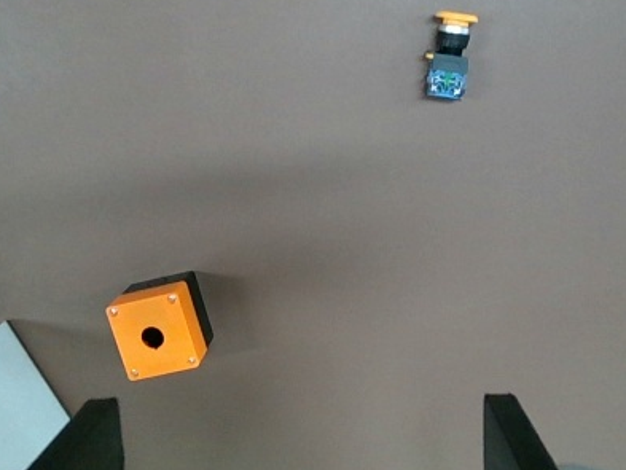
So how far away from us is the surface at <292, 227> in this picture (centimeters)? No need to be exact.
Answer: Approximately 62 centimeters
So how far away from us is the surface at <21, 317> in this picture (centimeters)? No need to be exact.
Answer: Approximately 67 centimeters
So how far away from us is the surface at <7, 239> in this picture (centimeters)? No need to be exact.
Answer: Approximately 65 centimeters
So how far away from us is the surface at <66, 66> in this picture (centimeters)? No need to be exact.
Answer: Approximately 59 centimeters
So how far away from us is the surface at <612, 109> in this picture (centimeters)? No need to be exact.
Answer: Approximately 56 centimeters
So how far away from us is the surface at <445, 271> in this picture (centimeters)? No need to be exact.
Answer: Approximately 62 centimeters
